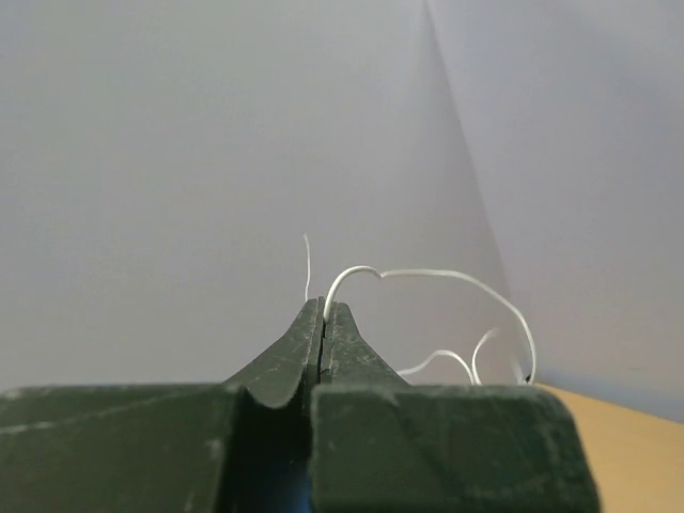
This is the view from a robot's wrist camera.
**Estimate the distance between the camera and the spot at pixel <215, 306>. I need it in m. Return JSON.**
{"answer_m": 0.653}

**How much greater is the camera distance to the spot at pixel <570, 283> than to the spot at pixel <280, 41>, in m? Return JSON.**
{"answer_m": 0.191}

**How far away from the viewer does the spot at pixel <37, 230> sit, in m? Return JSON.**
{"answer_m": 0.528}

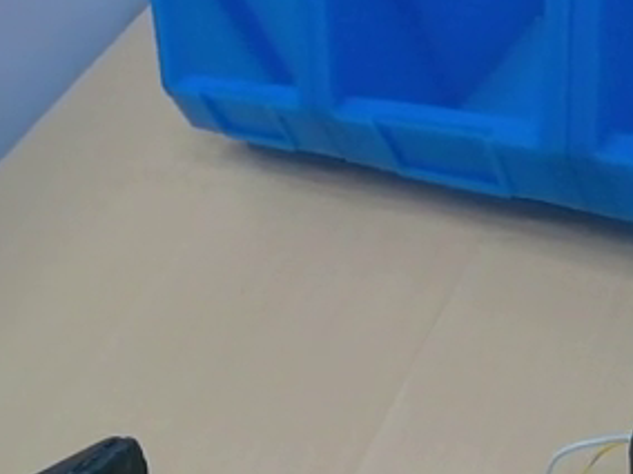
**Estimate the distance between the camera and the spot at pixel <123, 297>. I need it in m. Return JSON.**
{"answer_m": 0.517}

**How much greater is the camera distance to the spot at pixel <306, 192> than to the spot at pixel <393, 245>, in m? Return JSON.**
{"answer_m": 0.072}

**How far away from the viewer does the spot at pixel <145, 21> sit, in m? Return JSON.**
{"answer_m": 0.850}

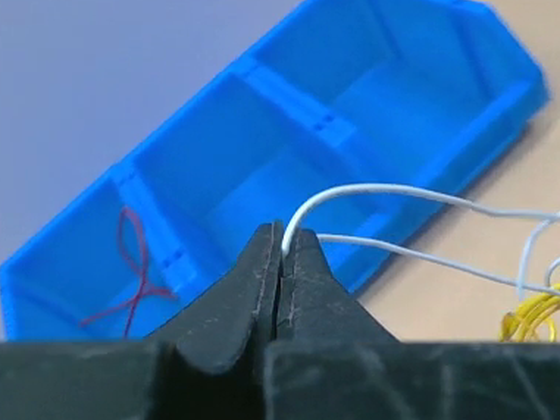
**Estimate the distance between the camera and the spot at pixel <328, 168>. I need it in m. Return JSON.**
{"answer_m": 0.506}

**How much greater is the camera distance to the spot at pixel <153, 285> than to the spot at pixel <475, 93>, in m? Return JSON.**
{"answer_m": 0.084}

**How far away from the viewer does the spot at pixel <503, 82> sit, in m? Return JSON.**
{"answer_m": 0.462}

